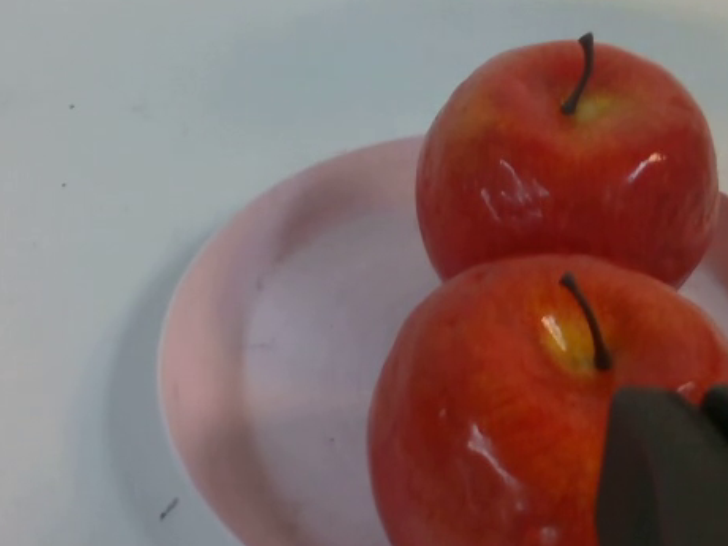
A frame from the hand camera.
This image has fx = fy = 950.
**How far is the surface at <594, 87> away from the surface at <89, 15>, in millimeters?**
Somewhere around 284 mm.

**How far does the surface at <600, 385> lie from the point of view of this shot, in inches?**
Somewhere near 7.2 in.

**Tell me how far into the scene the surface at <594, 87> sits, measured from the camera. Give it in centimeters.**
The surface at <594, 87> sits about 24.1 cm away.

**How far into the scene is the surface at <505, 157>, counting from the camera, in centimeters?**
23.3 cm or so.

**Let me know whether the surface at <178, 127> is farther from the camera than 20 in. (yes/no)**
No

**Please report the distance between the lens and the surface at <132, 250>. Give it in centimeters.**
32.2 cm.

